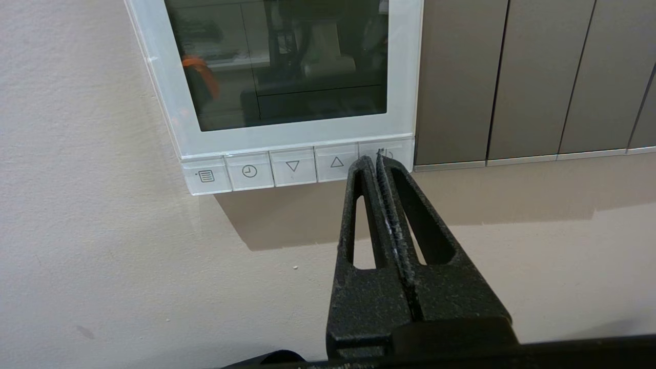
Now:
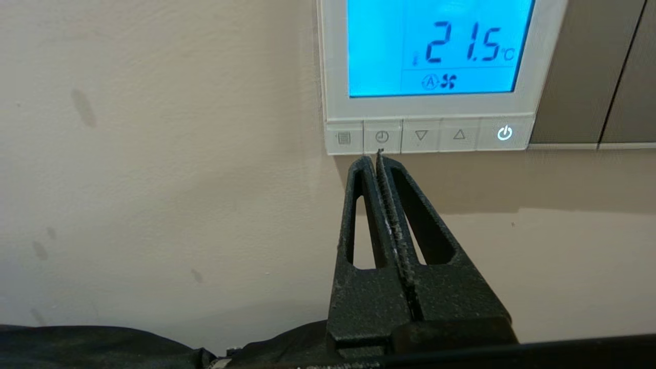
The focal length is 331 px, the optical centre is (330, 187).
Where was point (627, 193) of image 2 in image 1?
[528, 203]
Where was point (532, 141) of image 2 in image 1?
[417, 163]
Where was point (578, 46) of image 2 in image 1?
[447, 60]
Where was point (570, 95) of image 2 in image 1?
[448, 112]
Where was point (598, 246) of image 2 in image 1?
[510, 256]
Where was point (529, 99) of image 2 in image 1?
[404, 120]
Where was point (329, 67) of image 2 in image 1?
[168, 98]
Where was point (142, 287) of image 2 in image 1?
[18, 353]
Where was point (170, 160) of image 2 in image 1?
[18, 210]
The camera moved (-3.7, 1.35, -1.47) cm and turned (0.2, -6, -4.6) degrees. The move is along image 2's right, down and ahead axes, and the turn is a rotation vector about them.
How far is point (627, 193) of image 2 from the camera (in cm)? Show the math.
Match in image 1: (528, 203)
Lens distortion: small
Without the rotation = (528, 203) rotated by (-0.2, 6, 4.6) degrees = (576, 224)
Shift in x = 576 - 627 = -51 px
Pixels from centre = 576 - 330 = 246 px
Depth = (focal length · move right - pixels from centre · move ahead) / shift = (331 · (-3.7) - 246 · (-1.47)) / (-51) = (-1224.7 - (-361.62)) / (-51) = -863.08 / (-51) = 16.9 cm
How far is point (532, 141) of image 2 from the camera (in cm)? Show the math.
Match in image 1: (417, 163)
Lens distortion: small
Without the rotation = (417, 163) rotated by (-0.2, 6, 4.6) degrees = (457, 172)
Shift in x = 457 - 532 = -75 px
Pixels from centre = 457 - 330 = 127 px
Depth = (focal length · move right - pixels from centre · move ahead) / shift = (331 · (-3.7) - 127 · (-1.47)) / (-75) = (-1224.7 - (-186.69)) / (-75) = -1038.01 / (-75) = 13.8 cm
